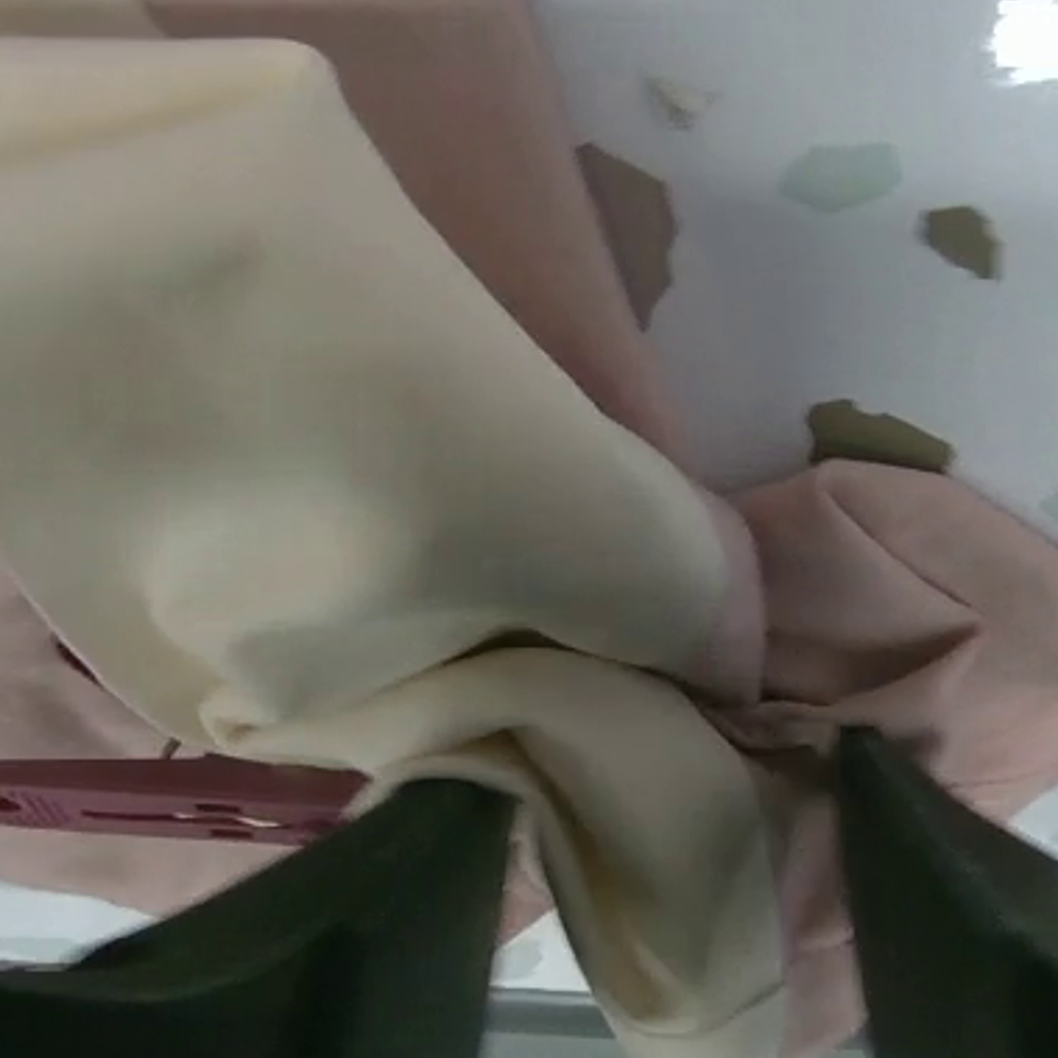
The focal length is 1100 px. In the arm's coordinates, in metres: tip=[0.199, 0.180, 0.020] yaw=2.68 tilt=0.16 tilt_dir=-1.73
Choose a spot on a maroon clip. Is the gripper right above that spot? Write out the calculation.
Maroon clip: pixel (199, 796)
Spot straight below the gripper: (673, 751)
Offset right in the image ~ -0.058 m
Offset up in the image ~ 0.007 m, ignoring height (the point only appears below the landing spot because of the viewpoint)
Image right, in the arm's axes = (cos(yaw), sin(yaw)) = (cos(2.68), sin(2.68)) = (-0.895, 0.445)
Image up, in the arm's axes = (-sin(yaw), cos(yaw)) = (-0.445, -0.895)
Move = offset right * image right + offset up * image up = -0.058 * (-0.895, 0.445) + 0.007 * (-0.445, -0.895) = (0.049, -0.032) m
Target = tip + move = (0.199, 0.180) + (0.049, -0.032) = (0.248, 0.148) m
Length of the move = sqrt(0.049**2 + (-0.032)**2) = 0.059 m
Lined up (within 0.02 m)? 0.059 >= 0.02, so no
